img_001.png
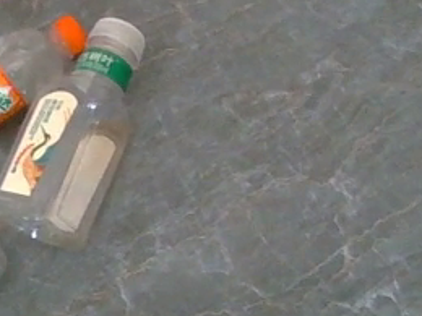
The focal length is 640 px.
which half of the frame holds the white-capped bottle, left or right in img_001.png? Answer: left
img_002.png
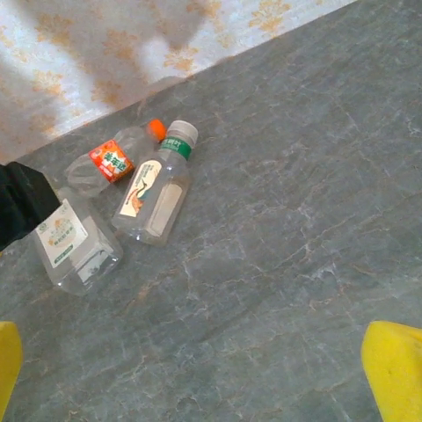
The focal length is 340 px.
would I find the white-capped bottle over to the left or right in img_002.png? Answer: left
